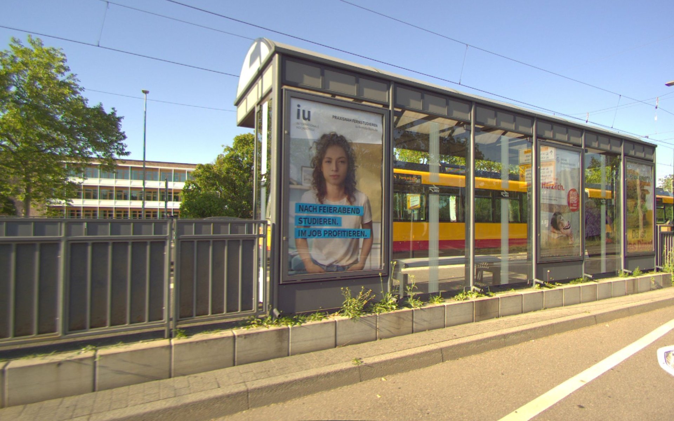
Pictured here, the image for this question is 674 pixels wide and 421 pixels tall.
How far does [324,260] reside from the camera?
365 centimetres

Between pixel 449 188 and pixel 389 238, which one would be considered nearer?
pixel 389 238

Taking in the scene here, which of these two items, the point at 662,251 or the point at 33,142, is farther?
the point at 33,142

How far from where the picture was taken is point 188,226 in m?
13.9

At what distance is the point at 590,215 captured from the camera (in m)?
7.55

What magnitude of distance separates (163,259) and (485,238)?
1328 cm

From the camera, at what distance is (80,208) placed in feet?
229

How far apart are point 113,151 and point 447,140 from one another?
26.6 meters

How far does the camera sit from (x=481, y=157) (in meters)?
7.55

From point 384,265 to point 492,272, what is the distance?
2437 millimetres

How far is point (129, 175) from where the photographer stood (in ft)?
240

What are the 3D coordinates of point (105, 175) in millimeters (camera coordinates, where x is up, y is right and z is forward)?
(7395, -48405, 71365)

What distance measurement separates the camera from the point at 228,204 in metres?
31.7

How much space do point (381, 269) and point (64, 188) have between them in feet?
101

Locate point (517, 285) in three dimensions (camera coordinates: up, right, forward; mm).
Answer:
(-1065, 2733, 5298)

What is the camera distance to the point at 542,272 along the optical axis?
5.45 meters

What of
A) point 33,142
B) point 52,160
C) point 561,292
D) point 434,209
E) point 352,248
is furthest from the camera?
point 52,160

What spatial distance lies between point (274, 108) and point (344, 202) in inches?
46.4

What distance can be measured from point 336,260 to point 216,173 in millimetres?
31037

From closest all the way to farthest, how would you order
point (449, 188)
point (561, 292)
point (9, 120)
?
point (561, 292) → point (449, 188) → point (9, 120)

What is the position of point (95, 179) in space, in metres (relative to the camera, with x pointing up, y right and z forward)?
(6.58, -49.25, 69.70)

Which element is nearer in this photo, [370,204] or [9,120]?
[370,204]

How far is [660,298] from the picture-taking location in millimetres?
6193
